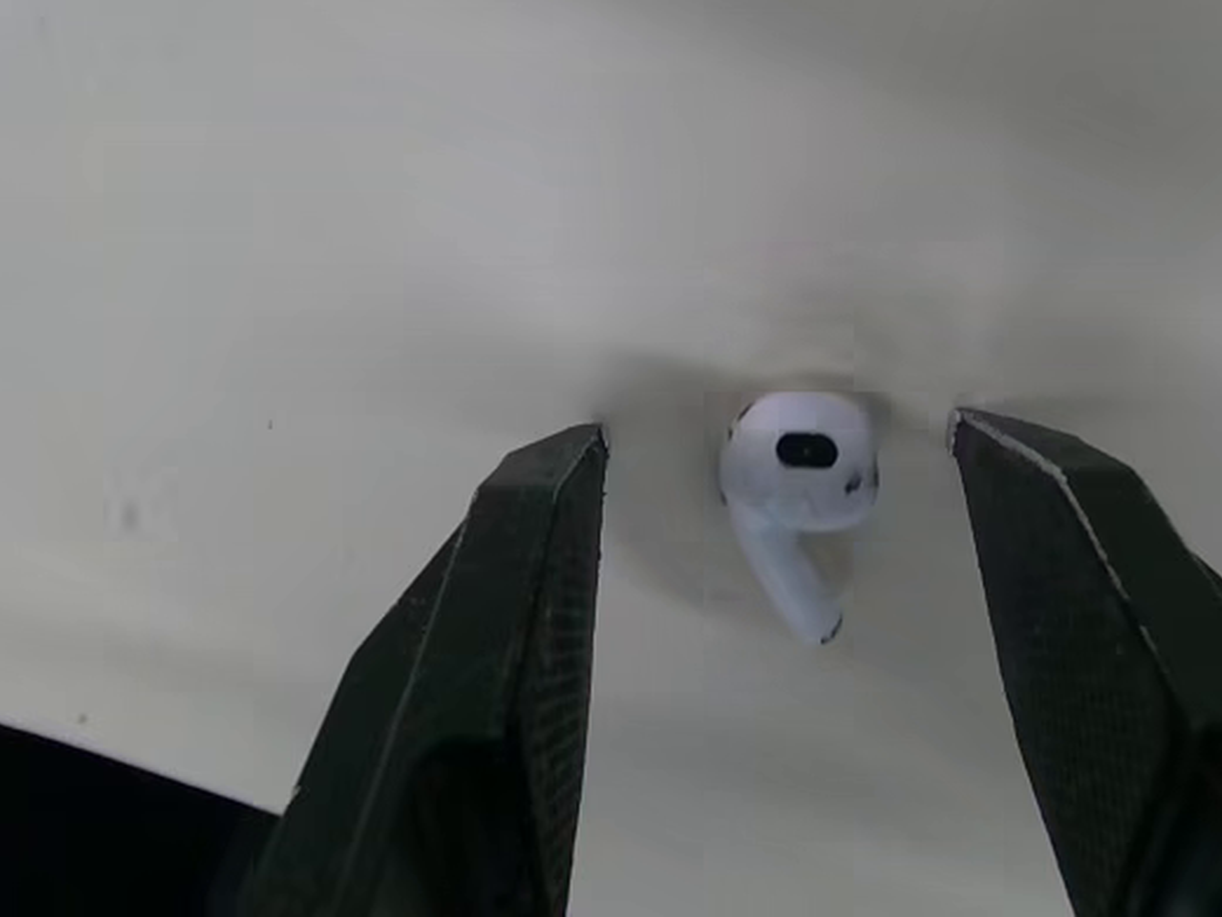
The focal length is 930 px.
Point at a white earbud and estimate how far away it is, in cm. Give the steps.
Pixel: (800, 472)
Edges: (732, 518), (861, 518)
Apparent span = 861 - 732 = 129 px
Physical span ≈ 1.5 cm
Distance from the camera = focal length · physical span / apparent span = 930 · 1.5 / 129 = 10.8 cm
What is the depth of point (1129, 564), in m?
0.067
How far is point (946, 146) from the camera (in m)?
0.094
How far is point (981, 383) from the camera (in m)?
0.103
